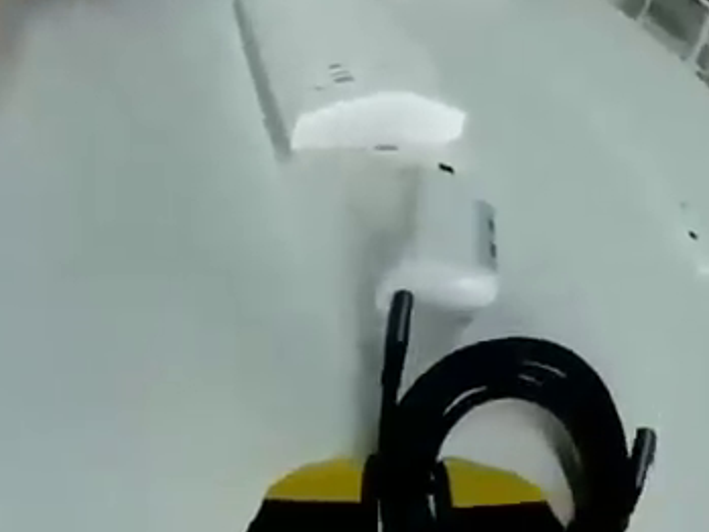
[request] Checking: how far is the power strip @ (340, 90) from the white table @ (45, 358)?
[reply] approx 16.7 cm
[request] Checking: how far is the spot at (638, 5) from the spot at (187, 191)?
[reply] approx 290.5 cm
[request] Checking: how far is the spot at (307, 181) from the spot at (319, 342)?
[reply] approx 7.7 cm
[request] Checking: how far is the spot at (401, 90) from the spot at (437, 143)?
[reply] approx 4.1 cm
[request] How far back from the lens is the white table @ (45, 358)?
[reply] Its depth is about 12.4 cm.
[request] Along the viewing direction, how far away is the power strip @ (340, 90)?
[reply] Roughly 18.7 cm.
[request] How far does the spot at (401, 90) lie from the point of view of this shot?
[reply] Looks like 19.1 cm.
